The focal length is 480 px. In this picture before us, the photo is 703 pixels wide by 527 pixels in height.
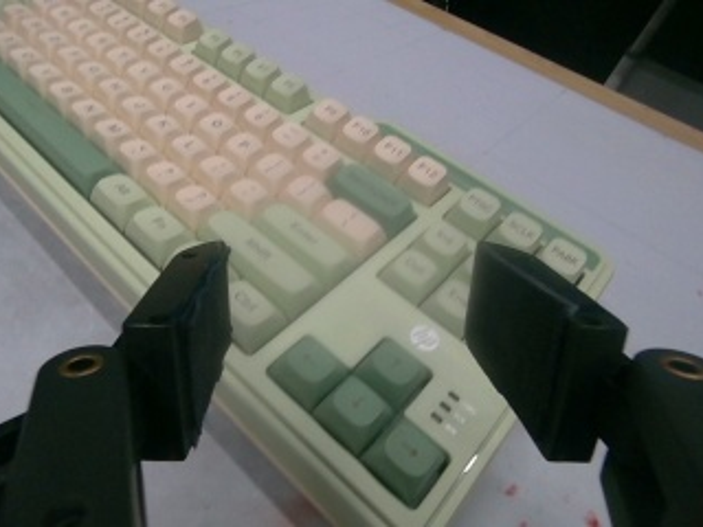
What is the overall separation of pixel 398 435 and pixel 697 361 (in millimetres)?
80

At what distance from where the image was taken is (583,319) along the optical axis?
0.077 m

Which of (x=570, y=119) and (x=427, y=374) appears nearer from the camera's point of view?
(x=427, y=374)

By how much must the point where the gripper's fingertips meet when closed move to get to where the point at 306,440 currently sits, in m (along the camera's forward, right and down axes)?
(0.023, -0.012, 0.044)

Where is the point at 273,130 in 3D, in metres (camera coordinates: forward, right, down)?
(0.217, -0.036, -0.061)

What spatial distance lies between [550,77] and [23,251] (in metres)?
0.426

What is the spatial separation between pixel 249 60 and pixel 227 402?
180mm

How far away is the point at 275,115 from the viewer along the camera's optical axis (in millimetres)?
220

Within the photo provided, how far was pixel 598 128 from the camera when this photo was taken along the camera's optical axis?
363 millimetres

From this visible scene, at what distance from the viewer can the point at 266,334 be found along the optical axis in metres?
0.154

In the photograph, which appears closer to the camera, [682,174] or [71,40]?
[71,40]

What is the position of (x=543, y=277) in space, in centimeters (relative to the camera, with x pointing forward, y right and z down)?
(8.8, 3.4, 0.3)

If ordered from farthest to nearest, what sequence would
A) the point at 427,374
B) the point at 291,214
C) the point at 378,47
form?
the point at 378,47 → the point at 291,214 → the point at 427,374

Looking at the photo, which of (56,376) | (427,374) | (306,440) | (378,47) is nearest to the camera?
(56,376)

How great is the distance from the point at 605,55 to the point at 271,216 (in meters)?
1.629

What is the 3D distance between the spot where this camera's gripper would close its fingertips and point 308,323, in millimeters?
53

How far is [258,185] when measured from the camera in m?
0.192

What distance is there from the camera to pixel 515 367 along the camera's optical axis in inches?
3.56

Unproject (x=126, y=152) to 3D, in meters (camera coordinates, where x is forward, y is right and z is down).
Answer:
(0.189, -0.093, -0.046)

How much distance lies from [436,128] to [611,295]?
14.5 cm

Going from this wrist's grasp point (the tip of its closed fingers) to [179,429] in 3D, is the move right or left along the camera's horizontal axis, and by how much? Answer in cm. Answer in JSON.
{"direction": "left", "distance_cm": 2.6}

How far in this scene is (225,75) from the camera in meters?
0.248

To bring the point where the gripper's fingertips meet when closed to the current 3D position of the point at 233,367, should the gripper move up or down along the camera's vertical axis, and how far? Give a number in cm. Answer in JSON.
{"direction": "down", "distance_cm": 2.6}

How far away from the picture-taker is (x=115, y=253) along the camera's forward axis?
0.166 metres

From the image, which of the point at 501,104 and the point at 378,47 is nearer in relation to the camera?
the point at 501,104

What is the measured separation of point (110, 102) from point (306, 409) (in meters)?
0.171

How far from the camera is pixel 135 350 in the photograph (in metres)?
0.070
